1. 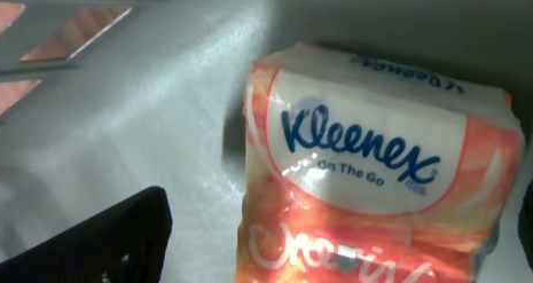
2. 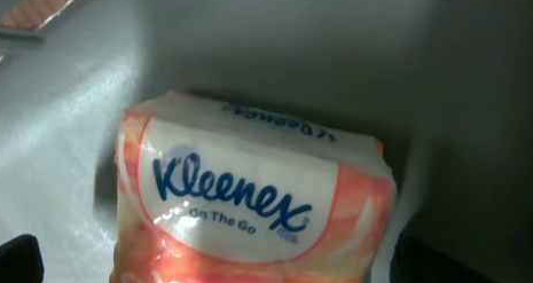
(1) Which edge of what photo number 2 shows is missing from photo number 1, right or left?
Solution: right
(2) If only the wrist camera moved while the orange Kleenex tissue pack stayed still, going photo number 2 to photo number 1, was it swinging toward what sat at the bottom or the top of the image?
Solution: the bottom
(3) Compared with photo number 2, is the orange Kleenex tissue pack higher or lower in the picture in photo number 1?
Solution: higher
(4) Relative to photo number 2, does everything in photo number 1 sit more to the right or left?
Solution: right
